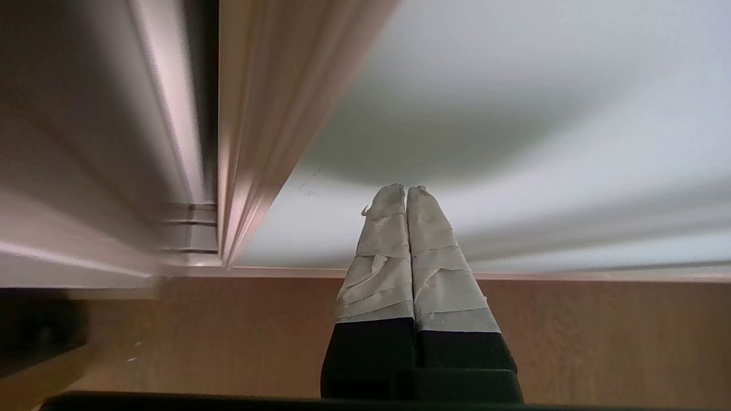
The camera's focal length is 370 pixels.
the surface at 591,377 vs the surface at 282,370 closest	The surface at 282,370.
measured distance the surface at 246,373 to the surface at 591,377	79 centimeters.
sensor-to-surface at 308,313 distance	67 centimeters.
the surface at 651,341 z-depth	98 centimeters.
